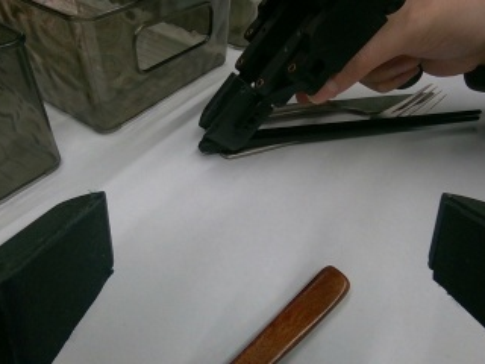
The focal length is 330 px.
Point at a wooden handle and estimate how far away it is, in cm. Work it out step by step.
Pixel: (294, 319)
Edges: (281, 312), (304, 335)
Span in pixels = sqrt((304 - 281)^2 + (335 - 312)^2) = 33 px
Actual span ≈ 1.4 cm
Distance from the camera = focal length * actual span / span in pixels = 330 * 1.4 / 33 = 14.0 cm
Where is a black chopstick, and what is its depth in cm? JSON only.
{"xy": [366, 128], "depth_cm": 25.3}
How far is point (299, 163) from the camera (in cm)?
22.6
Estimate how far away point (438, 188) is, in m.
0.224
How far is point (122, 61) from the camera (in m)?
0.204
